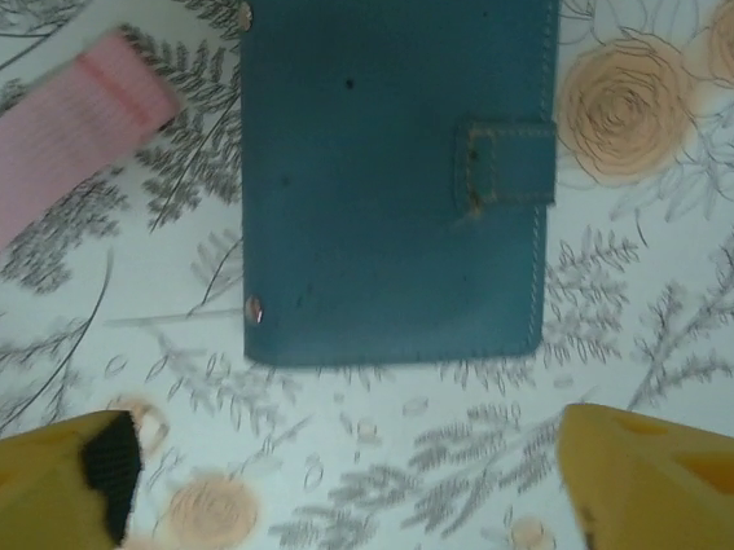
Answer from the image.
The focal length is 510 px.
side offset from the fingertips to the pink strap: left: 0.082 m
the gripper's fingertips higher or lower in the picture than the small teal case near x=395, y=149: lower
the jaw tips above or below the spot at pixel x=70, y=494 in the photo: above
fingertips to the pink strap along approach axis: 0.061 m
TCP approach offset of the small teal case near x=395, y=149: 0.051 m
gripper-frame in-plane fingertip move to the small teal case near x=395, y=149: right: 0.013 m; up: 0.039 m
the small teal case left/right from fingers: right: 0.013 m
